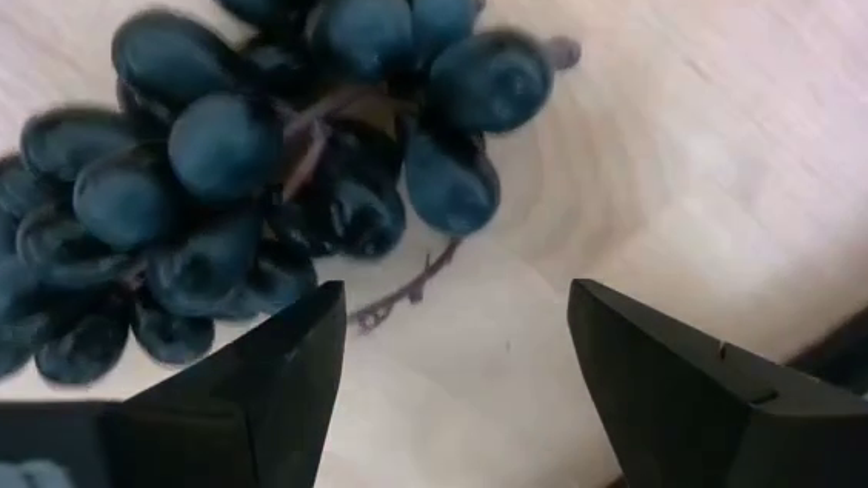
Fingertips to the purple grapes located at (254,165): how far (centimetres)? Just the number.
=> 5
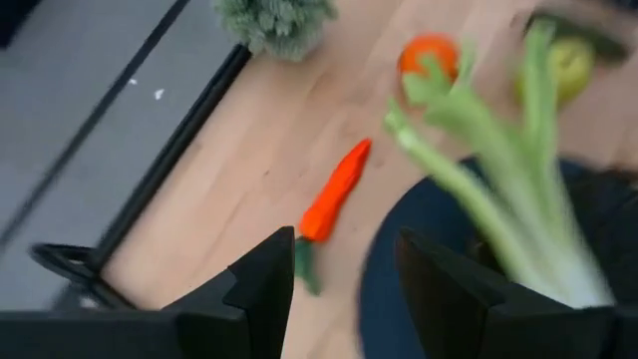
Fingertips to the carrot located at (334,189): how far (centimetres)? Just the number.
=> 28
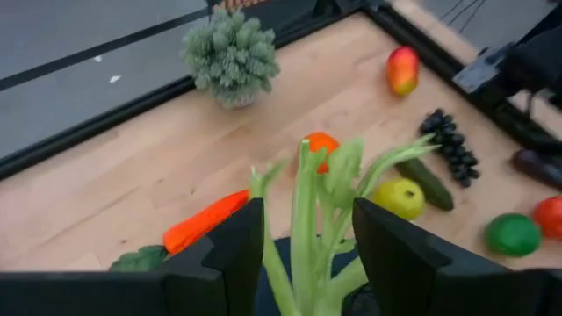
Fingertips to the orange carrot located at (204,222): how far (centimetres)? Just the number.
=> 31
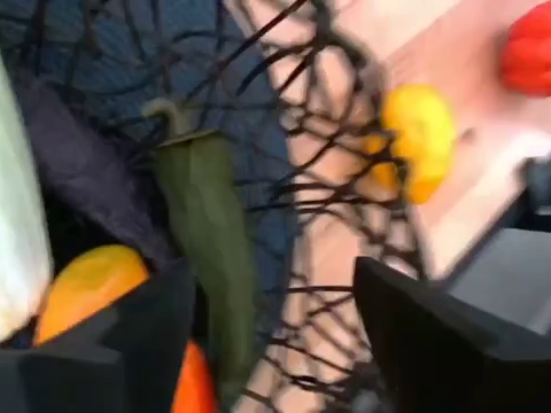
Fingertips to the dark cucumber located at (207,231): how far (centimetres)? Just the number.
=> 6
